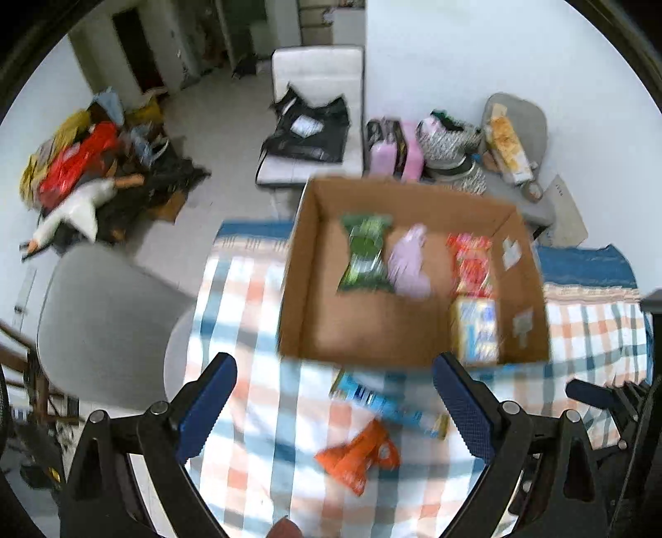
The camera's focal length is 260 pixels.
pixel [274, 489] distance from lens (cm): 24.0
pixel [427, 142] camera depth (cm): 79.6
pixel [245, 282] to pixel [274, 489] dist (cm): 30.4
